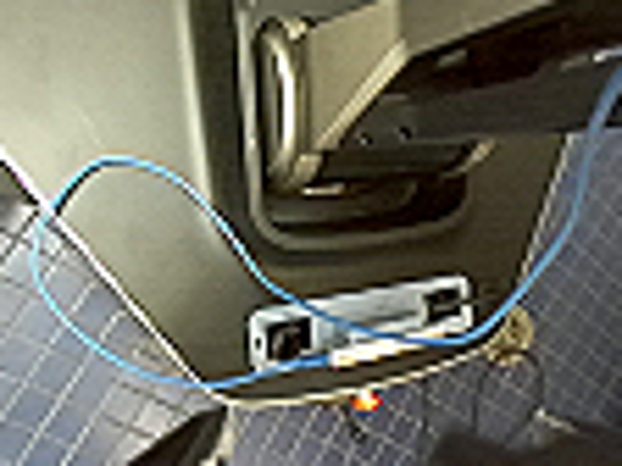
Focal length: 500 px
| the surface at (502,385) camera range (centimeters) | 100.1 |
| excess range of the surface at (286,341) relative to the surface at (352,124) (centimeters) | 10.0 |
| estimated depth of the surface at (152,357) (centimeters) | 69.1 |
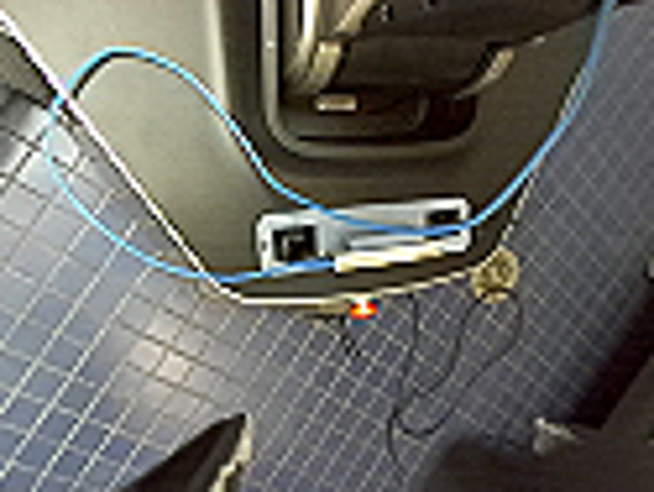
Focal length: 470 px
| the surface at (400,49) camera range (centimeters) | 34.1 |
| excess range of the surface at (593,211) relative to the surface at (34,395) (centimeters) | 44.8 |
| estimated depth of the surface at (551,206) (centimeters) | 104.0 |
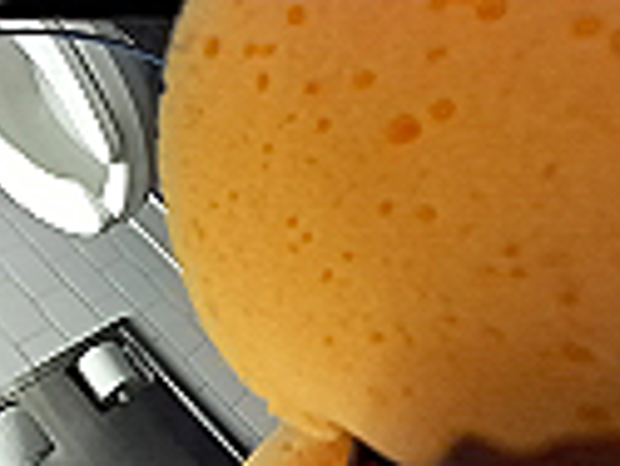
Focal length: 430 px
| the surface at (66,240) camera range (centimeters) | 116.5 |
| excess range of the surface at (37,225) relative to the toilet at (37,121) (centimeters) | 35.3 |
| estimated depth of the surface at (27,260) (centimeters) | 108.7 |
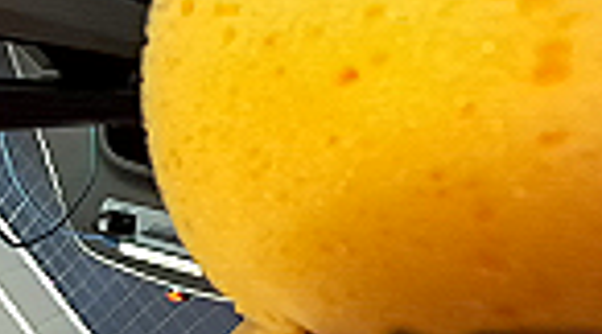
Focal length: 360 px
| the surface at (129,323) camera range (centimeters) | 91.7 |
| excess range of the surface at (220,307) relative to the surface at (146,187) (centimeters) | 41.2 |
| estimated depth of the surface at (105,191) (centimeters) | 44.4 |
